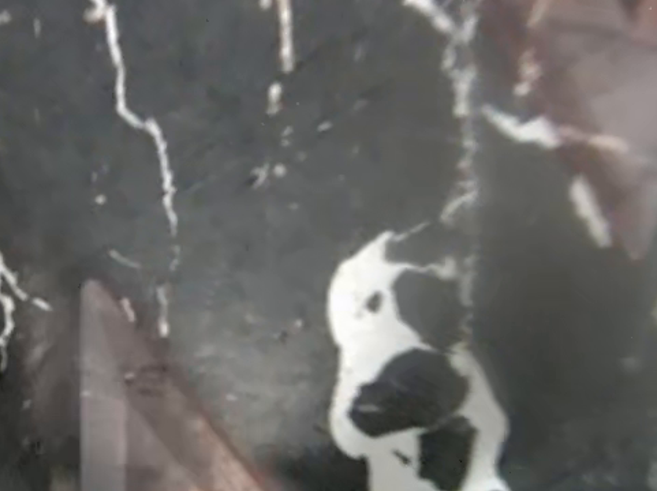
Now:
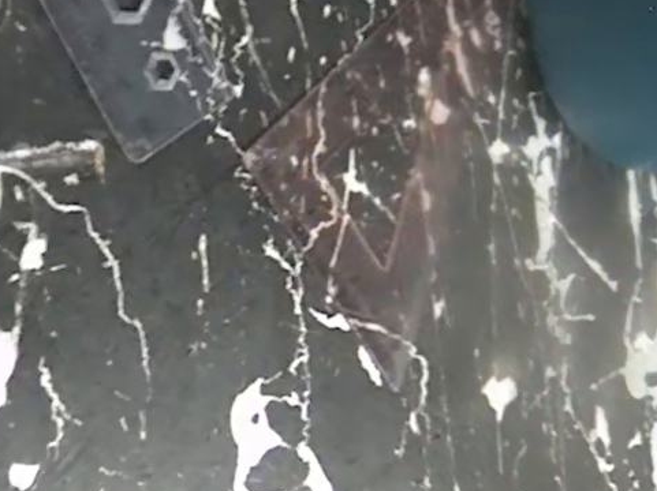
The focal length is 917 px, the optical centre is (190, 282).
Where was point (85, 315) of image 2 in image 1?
[52, 111]
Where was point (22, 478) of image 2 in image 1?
out of view
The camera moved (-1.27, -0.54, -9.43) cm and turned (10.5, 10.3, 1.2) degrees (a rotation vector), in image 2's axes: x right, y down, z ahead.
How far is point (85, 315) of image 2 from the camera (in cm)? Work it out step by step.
Match in image 1: (52, 111)
Lens distortion: small, but non-square pixels can throw off triangulation
Depth by eye ≈ 19.8 cm
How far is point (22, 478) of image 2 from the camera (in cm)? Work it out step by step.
Match in image 1: out of view, so can't triangulate
Depth by eye ≈ 19.2 cm
